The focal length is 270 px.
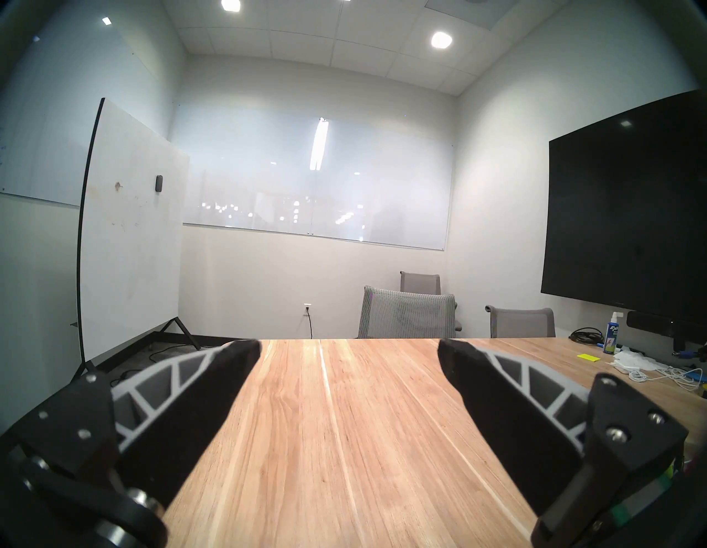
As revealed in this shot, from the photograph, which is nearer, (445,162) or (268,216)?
(268,216)

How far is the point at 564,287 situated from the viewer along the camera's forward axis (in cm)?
136.0

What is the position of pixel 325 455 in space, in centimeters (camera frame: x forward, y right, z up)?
(38.9, -4.1, -28.2)

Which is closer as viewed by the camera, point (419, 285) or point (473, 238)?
point (473, 238)

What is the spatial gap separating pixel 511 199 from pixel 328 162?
68.67 inches

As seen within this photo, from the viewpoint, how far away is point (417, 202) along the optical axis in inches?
114.14

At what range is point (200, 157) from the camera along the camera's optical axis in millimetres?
2507

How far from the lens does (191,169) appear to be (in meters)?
2.501

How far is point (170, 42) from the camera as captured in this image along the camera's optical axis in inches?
77.26

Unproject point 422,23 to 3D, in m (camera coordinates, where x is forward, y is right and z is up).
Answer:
(1.897, 0.587, 2.080)

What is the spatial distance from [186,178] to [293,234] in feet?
3.656

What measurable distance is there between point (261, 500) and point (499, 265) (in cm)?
231.0

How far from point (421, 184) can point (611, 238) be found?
2032mm

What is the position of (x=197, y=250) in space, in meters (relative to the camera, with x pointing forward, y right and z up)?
(2.566, -1.540, 0.224)

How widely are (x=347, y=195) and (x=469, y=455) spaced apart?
2.619 meters

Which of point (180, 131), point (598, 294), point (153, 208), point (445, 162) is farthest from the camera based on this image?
point (445, 162)

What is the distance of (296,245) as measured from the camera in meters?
2.719

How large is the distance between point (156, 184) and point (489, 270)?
109.30 inches

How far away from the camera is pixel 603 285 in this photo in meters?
1.125

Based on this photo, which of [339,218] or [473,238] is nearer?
[473,238]

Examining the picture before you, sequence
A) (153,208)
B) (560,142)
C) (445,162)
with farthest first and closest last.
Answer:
(445,162), (153,208), (560,142)

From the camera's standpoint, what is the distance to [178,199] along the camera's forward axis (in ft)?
7.240

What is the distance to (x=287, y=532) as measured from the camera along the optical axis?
0.247m
